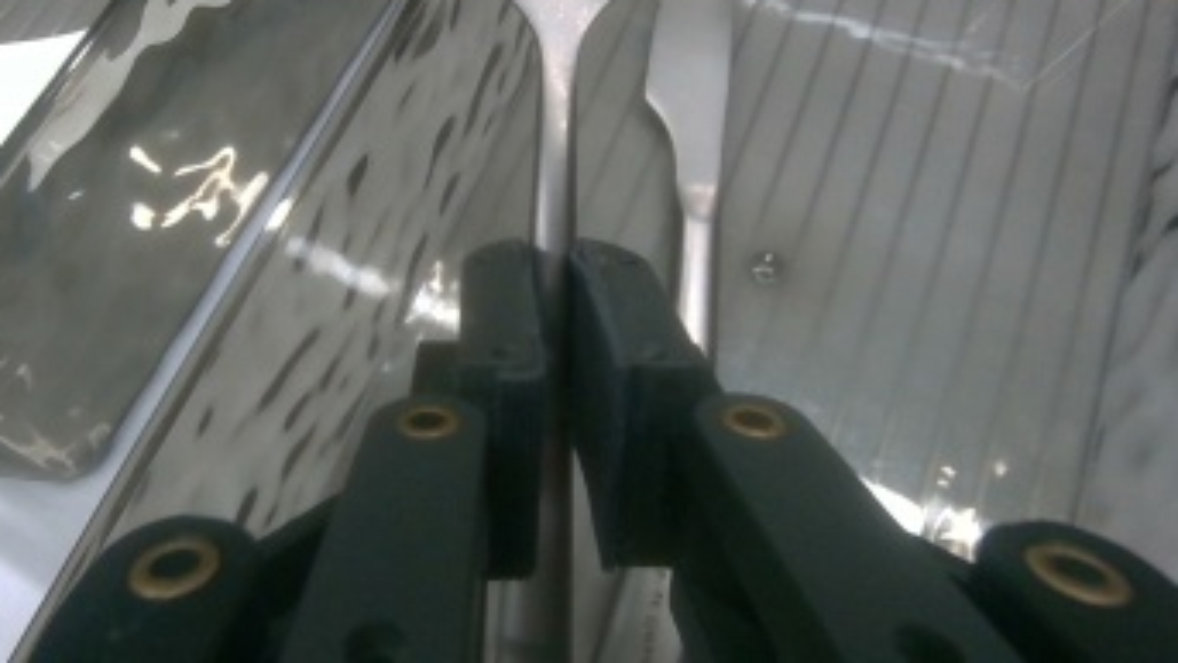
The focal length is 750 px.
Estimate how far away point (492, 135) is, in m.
0.193
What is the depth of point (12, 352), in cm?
13.9
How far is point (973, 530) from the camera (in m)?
0.155
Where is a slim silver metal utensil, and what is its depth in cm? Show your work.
Location: (688, 70)
Endpoints: (646, 92), (725, 98)
Span in the image = sqrt((725 - 646)^2 + (98 - 92)^2) = 79 px
Actual span: about 2.0 cm
Depth = focal length * actual span / span in the image = 750 * 2.0 / 79 = 19.0 cm
